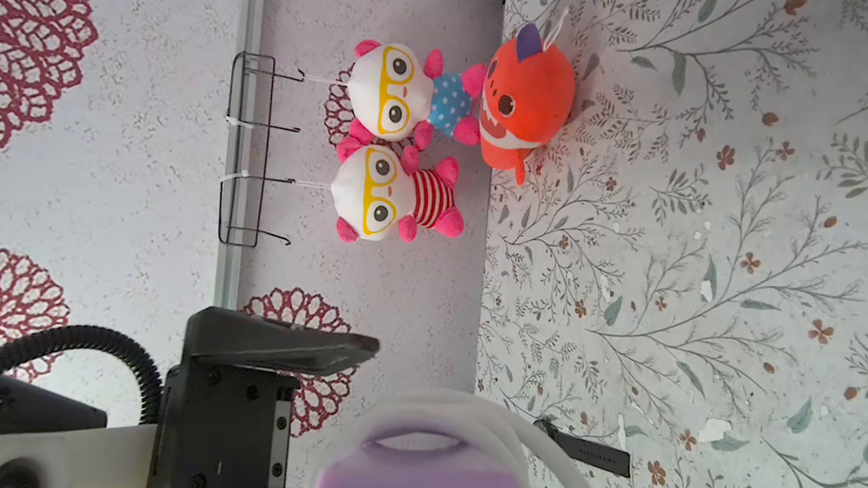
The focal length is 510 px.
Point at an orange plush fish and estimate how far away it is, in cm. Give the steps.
Location: (528, 93)
Edge pixels: (486, 77), (560, 128)
Size in pixels = √((560 − 486)² + (128 − 77)²) = 90 px
Physical size ≈ 9.8 cm
Depth = focal length × physical size / size in pixels = 510 × 9.8 / 90 = 55.5 cm
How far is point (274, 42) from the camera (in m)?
0.725
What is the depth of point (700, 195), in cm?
41.1
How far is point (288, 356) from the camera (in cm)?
20.0
